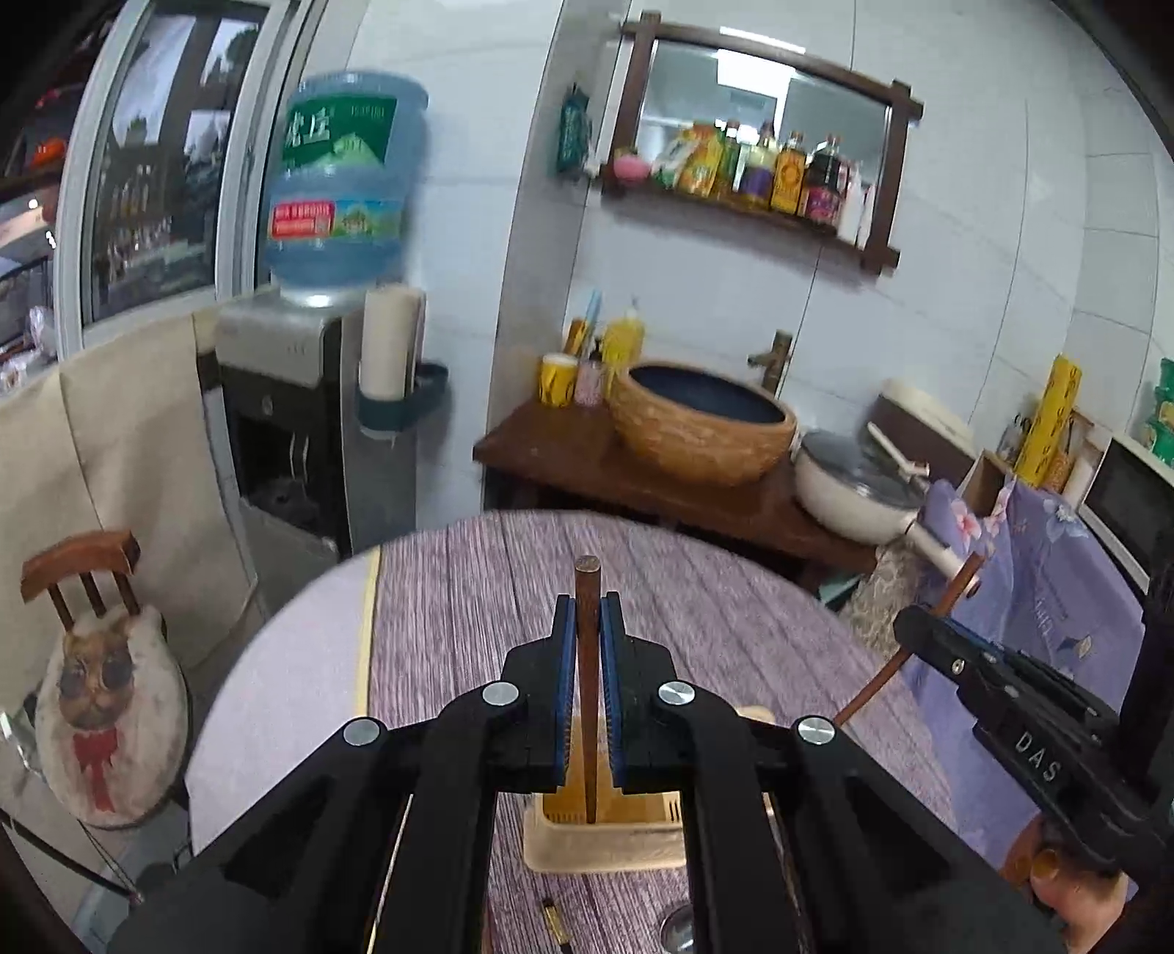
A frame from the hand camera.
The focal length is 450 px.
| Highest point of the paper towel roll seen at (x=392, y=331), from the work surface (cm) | 27.8 |
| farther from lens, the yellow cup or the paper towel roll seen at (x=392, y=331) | yellow cup |
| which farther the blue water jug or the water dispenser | water dispenser |
